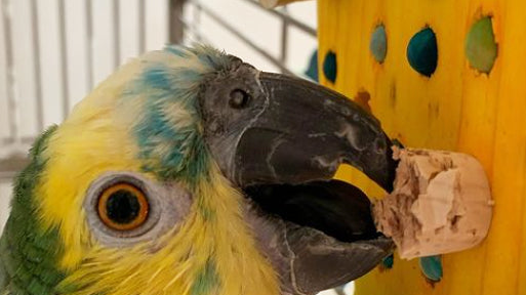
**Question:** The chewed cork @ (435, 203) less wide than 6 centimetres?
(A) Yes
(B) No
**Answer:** A

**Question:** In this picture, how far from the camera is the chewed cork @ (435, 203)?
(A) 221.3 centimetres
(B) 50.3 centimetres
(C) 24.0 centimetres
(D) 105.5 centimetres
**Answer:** C

